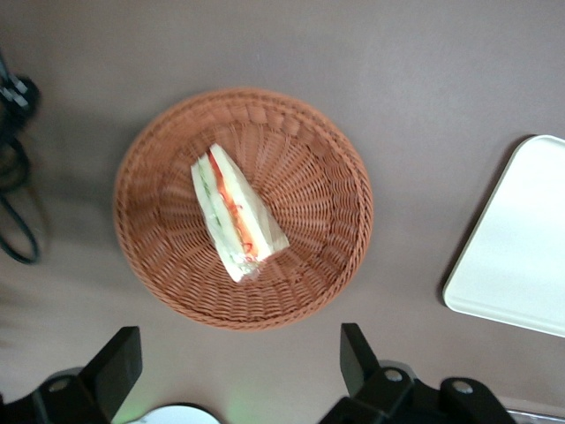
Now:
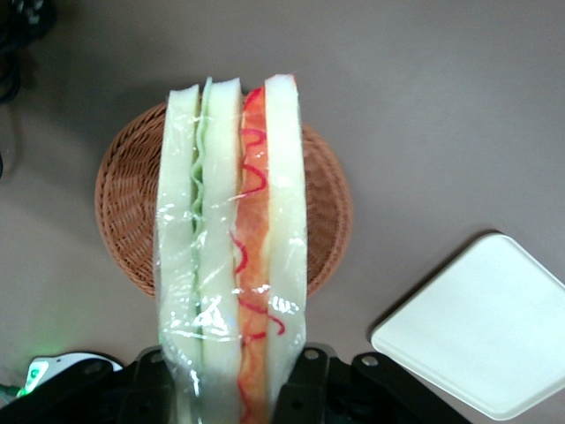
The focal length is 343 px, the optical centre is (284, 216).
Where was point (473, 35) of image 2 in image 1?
out of view
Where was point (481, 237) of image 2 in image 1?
[518, 146]
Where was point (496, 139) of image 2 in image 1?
[487, 38]
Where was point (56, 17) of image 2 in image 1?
[40, 93]
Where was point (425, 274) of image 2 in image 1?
[474, 210]
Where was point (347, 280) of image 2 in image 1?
[393, 245]
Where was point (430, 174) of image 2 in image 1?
[432, 102]
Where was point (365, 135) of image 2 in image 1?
[350, 89]
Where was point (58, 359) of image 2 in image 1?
[143, 421]
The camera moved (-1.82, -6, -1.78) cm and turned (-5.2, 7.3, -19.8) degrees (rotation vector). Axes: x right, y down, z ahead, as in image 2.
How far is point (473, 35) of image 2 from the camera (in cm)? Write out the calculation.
In image 1: out of view, so can't triangulate
Estimated depth ≈ 36.6 cm
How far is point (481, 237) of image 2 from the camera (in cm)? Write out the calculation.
In image 1: (518, 146)
Lens distortion: small
Without the rotation = (518, 146) rotated by (5.2, -7.3, 19.8) degrees = (476, 192)
Shift in y = 192 - 237 = -45 px
Pixels from centre = 192 - 216 = -24 px
Depth = (focal length × move down - pixels from centre × move ahead) / shift = (343 × (-6) - (-24) × (-1.78)) / (-45) = (-2058 - 42.72) / (-45) = -2100.72 / (-45) = 46.7 cm
